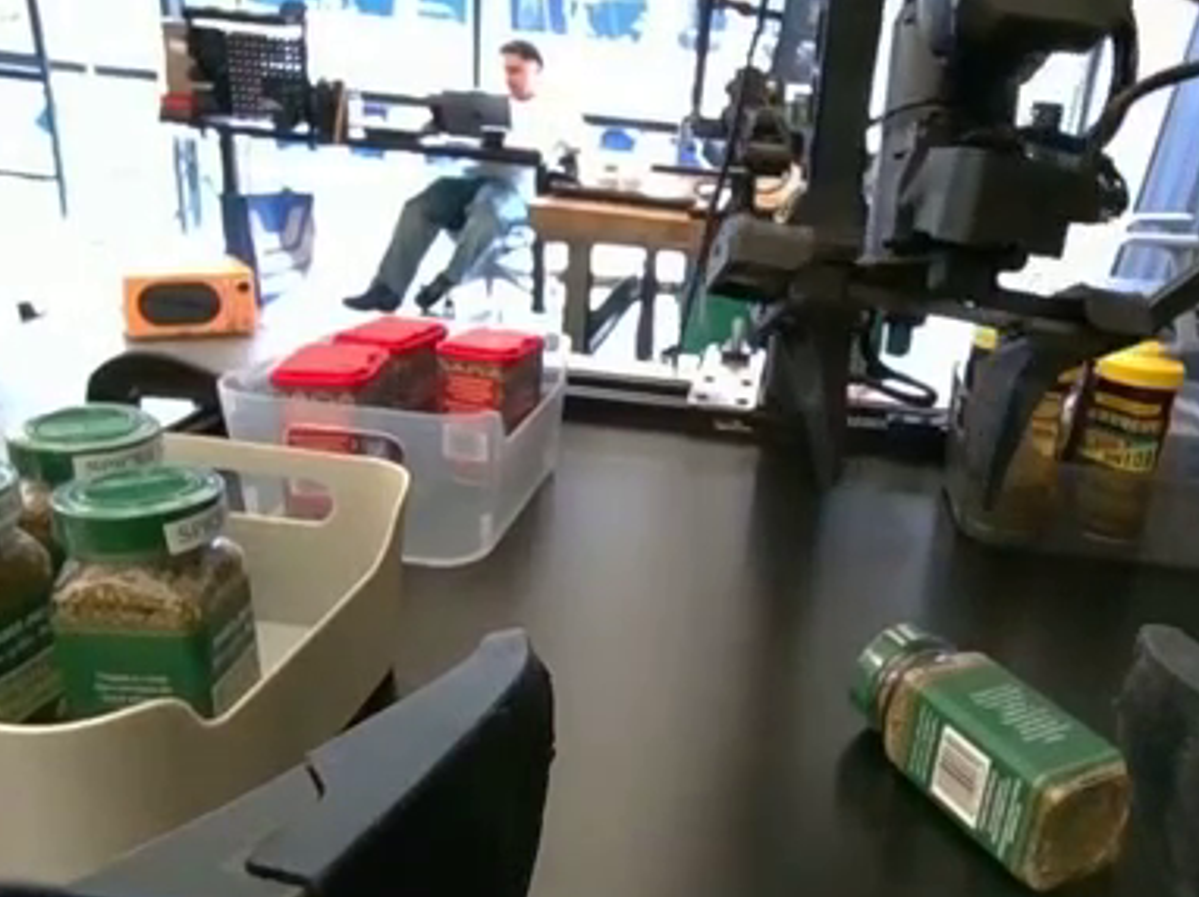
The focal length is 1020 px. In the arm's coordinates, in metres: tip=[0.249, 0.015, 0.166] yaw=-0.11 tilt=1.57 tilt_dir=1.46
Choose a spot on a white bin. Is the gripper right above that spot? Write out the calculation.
White bin: pixel (80, 785)
Spot straight below the gripper: below the picture
Offset right in the picture ≈ -0.173 m
Offset up in the picture ≈ 0.124 m
Picture right, in the arm's axes = (cos(yaw), sin(yaw)) = (cos(-0.11), sin(-0.11)) = (0.994, -0.110)
Picture up, in the arm's axes = (-sin(yaw), cos(yaw)) = (0.110, 0.994)
Move = offset right × picture right + offset up × picture up = -0.173 × (0.994, -0.110) + 0.124 × (0.110, 0.994) = (-0.158, 0.142) m
Goal = tip + move = (0.249, 0.015) + (-0.158, 0.142) = (0.091, 0.157) m
Distance to move = √((-0.158)² + 0.142²) = 0.212 m
Lined up (within 0.02 m)? 0.212 ≥ 0.02, so no
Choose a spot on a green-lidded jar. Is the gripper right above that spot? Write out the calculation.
Green-lidded jar: pixel (999, 754)
Spot straight below the gripper: below the picture
Offset right in the picture ≈ 0.087 m
Offset up in the picture ≈ 0.195 m
Picture right, in the arm's axes = (cos(yaw), sin(yaw)) = (cos(-0.11), sin(-0.11)) = (0.994, -0.110)
Picture up, in the arm's axes = (-sin(yaw), cos(yaw)) = (0.110, 0.994)
Move = offset right × picture right + offset up × picture up = 0.087 × (0.994, -0.110) + 0.195 × (0.110, 0.994) = (0.108, 0.184) m
Goal = tip + move = (0.249, 0.015) + (0.108, 0.184) = (0.357, 0.199) m
Distance to move = √(0.108² + 0.184²) = 0.213 m
Lined up (within 0.02 m)? 0.213 ≥ 0.02, so no
